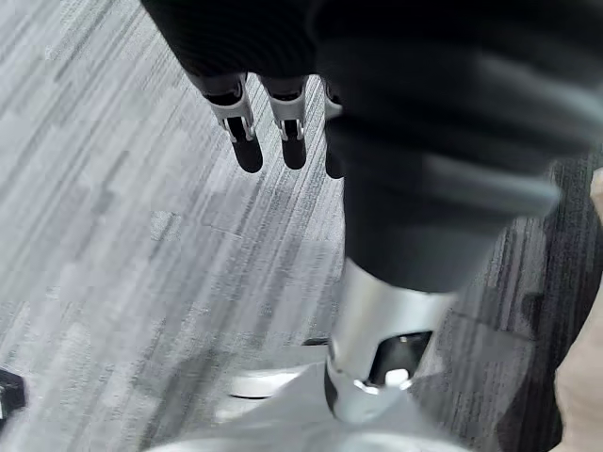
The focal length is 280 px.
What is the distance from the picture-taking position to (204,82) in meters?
0.110

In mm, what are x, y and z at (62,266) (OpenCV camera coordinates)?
(-463, 59, 535)

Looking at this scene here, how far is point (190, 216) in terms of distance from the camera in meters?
0.581

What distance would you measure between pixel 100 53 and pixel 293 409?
864 millimetres

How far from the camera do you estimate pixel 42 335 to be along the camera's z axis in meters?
0.507

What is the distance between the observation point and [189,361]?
1.695 ft

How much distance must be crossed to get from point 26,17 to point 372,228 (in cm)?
106.1

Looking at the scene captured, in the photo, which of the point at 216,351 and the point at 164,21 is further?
the point at 216,351

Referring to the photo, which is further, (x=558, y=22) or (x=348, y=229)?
(x=348, y=229)

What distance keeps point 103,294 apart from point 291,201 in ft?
1.308

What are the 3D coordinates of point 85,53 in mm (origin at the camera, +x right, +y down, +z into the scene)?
(-520, -420, 657)

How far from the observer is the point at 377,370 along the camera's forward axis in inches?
3.04

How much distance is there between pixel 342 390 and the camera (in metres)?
0.086

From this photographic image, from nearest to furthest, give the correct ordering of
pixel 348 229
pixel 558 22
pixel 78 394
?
1. pixel 558 22
2. pixel 348 229
3. pixel 78 394

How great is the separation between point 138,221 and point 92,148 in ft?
0.632

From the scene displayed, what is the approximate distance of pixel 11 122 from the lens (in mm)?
593

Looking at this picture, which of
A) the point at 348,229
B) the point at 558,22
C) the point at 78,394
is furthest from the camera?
the point at 78,394

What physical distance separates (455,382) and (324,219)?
0.399 metres

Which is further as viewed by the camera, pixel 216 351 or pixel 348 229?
pixel 216 351

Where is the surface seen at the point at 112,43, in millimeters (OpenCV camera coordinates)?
(-465, -451, 672)

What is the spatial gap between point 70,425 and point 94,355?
116 millimetres

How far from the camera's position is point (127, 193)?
58.1cm

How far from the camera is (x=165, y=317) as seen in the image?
0.532 m
